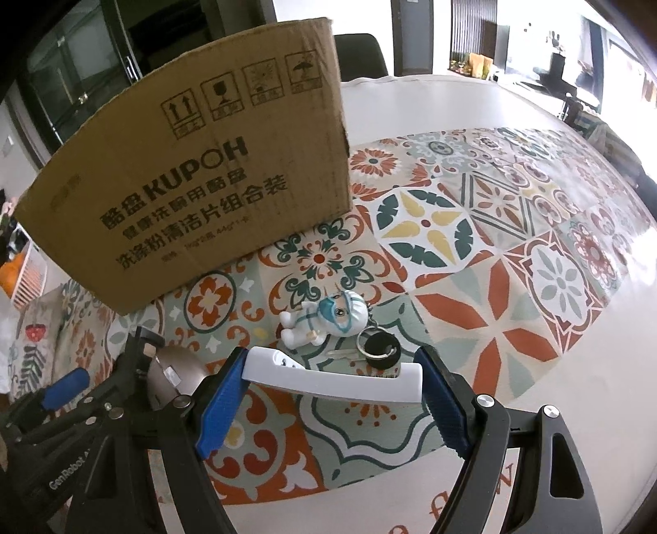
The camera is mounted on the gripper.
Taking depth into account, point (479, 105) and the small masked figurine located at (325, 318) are 51 cm apart.
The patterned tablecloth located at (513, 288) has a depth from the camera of 16 cm.
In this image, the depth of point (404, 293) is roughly 17 cm.
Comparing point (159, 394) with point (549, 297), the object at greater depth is point (549, 297).
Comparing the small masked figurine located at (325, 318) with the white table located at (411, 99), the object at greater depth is the white table.
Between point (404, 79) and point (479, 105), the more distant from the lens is point (404, 79).
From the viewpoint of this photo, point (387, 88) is 39 cm away.
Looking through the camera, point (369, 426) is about 13 cm away.
